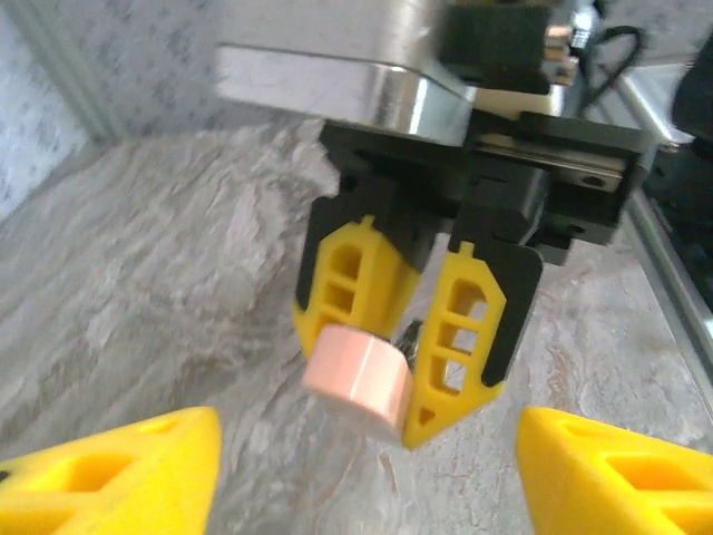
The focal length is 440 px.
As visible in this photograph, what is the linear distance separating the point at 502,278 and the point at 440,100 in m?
0.055

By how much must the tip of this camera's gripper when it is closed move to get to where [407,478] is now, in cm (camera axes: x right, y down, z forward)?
(2.7, 9.5, 17.6)

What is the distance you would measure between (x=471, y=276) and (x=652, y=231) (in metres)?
0.337

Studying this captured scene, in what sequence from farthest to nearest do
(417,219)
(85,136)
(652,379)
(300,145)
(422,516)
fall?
(85,136), (300,145), (652,379), (422,516), (417,219)

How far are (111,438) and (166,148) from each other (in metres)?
0.629

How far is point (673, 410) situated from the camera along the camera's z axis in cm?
26.9

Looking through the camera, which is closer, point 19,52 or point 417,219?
point 417,219

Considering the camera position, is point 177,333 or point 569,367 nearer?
point 569,367

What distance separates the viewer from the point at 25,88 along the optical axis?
61.0 centimetres

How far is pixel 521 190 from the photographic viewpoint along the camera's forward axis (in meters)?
0.114

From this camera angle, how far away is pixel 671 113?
31.6cm

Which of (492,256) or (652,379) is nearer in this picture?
(492,256)

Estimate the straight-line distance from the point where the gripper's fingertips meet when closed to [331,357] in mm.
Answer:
19

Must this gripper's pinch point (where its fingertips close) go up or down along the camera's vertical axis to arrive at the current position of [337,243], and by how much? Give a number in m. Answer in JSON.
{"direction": "up", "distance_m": 0.043}

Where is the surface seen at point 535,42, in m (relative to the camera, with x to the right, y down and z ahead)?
(0.026, -0.034, 0.066)

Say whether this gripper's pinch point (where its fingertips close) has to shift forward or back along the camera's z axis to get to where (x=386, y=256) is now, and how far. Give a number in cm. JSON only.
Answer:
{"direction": "forward", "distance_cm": 4.6}

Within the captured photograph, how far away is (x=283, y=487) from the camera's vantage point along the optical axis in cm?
27.7

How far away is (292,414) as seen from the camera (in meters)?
0.311

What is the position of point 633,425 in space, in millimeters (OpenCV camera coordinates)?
(168, 97, 268)

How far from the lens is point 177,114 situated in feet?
2.327

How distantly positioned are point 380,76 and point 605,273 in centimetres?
34.4

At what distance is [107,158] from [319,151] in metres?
0.330

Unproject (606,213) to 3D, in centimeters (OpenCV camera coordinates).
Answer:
(7.2, -1.6, 12.8)

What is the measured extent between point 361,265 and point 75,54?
73.8 centimetres

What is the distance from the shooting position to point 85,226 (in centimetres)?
51.9

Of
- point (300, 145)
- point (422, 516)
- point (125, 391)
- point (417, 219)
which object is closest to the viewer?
point (417, 219)

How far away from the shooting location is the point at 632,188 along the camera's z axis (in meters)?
0.117
